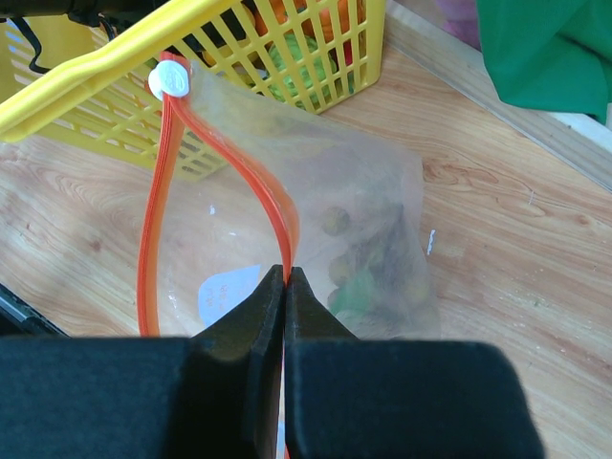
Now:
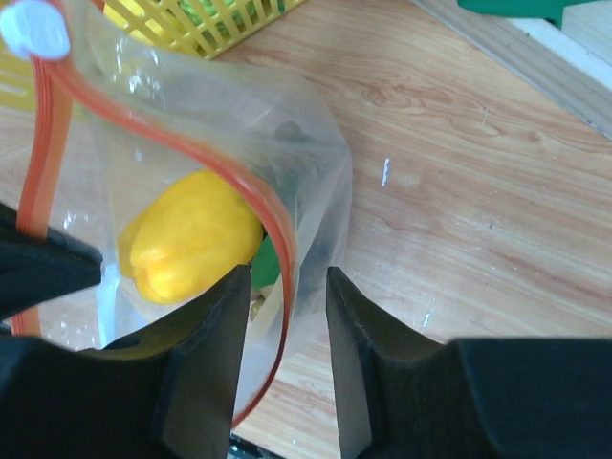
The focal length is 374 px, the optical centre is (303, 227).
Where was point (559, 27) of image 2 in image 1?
[602, 121]
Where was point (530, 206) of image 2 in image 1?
[579, 287]
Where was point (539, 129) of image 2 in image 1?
[588, 213]
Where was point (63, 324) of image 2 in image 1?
hidden
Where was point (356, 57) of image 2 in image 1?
[409, 139]
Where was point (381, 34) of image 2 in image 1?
[432, 120]
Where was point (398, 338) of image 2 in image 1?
on the gripper
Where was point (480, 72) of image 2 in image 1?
[526, 156]
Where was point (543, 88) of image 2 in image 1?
[591, 174]
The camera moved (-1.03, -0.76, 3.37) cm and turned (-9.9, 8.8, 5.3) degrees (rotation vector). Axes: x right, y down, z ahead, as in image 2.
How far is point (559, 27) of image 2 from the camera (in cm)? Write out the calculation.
Match in image 1: (602, 121)
Lens distortion: small
With the camera's turn undone = (602, 121) rotated by (9.9, -8.8, -5.3) degrees = (521, 38)
Disparity in x = 521 - 559 = -38 px
Pixels from centre = 521 - 303 = 218 px
Depth = (focal length × move right - pixels from centre × move ahead) / disparity = (374 × (-1.03) - 218 × 3.37) / (-38) = (-385.22 - 734.66) / (-38) = -1119.88 / (-38) = 29.5 cm
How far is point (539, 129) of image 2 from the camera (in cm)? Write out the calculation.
Match in image 1: (588, 213)
Lens distortion: small
With the camera's turn undone = (588, 213) rotated by (9.9, -8.8, -5.3) degrees = (507, 130)
Disparity in x = 507 - 539 = -32 px
Pixels from centre = 507 - 303 = 204 px
Depth = (focal length × move right - pixels from centre × move ahead) / disparity = (374 × (-1.03) - 204 × 3.37) / (-32) = (-385.22 - 687.48) / (-32) = -1072.7 / (-32) = 33.5 cm
